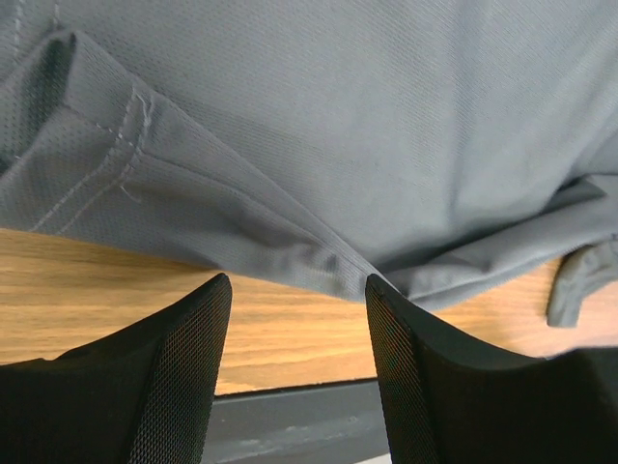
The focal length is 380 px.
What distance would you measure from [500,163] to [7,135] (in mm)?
198

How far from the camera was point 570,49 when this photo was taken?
0.542 feet

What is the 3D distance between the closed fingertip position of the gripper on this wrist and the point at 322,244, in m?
0.023

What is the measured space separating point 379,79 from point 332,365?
18.0 centimetres

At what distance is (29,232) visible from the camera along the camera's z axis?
117mm

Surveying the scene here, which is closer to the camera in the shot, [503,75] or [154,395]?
[154,395]

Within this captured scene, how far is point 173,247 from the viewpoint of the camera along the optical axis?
139 mm

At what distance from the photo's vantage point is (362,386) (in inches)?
11.13

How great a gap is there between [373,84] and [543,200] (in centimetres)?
13.3

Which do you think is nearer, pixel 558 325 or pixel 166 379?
pixel 166 379

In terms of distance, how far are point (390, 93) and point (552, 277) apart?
0.883ft

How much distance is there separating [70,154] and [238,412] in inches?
7.18

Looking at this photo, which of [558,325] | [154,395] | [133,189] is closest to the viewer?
[154,395]

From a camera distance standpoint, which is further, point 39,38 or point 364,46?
point 364,46

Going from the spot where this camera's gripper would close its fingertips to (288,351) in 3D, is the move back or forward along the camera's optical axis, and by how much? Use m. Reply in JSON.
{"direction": "forward", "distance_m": 0.066}

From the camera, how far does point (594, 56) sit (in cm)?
17.3

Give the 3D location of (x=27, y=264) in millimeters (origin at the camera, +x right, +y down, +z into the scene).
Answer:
(-93, 9, 122)

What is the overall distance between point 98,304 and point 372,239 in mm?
121

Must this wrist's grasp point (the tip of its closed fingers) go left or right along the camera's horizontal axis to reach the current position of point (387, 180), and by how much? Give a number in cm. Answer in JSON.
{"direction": "right", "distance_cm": 4.0}

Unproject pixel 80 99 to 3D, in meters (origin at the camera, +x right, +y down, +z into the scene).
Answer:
(-0.060, -0.036, 0.098)

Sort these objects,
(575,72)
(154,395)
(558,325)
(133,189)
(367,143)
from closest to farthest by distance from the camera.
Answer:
1. (154,395)
2. (133,189)
3. (367,143)
4. (575,72)
5. (558,325)

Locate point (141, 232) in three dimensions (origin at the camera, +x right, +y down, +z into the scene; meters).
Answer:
(-0.058, -0.001, 0.129)

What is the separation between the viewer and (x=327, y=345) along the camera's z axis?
0.229 metres

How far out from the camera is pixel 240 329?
18.7 cm

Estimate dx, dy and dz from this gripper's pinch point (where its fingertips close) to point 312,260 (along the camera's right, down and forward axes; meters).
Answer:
(0.007, -0.008, 0.015)

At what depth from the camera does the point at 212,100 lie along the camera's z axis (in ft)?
0.379

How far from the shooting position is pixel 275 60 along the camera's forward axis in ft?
0.382
